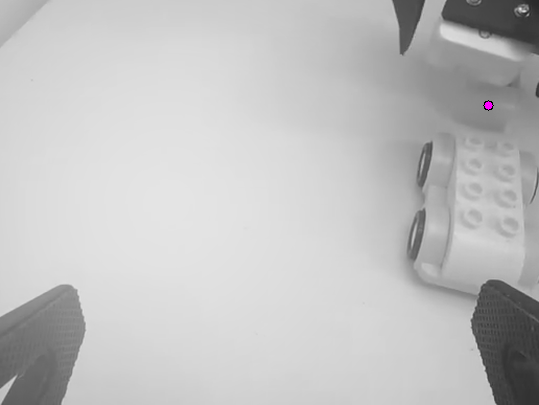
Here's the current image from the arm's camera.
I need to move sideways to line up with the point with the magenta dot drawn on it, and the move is 13.8 cm right.
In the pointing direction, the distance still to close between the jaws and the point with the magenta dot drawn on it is 18.5 cm.
